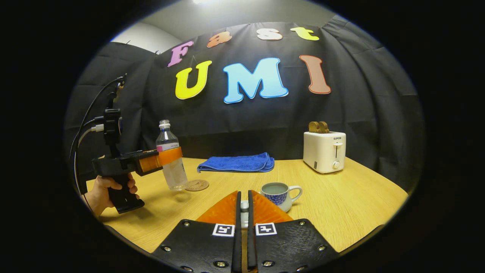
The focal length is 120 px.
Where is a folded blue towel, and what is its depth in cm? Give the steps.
Location: (237, 163)
Endpoints: (203, 162), (274, 162)
Size in pixels = 274 - 203 = 71 px
Physical size ~ 34.4 cm
Depth = focal length * physical size / size in pixels = 120 * 34.4 / 71 = 58.1 cm
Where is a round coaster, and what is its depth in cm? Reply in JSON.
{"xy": [196, 185], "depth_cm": 36.2}
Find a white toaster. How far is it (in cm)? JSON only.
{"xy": [324, 151], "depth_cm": 34.9}
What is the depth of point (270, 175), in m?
0.441
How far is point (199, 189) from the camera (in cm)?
33.5
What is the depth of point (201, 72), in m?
0.651
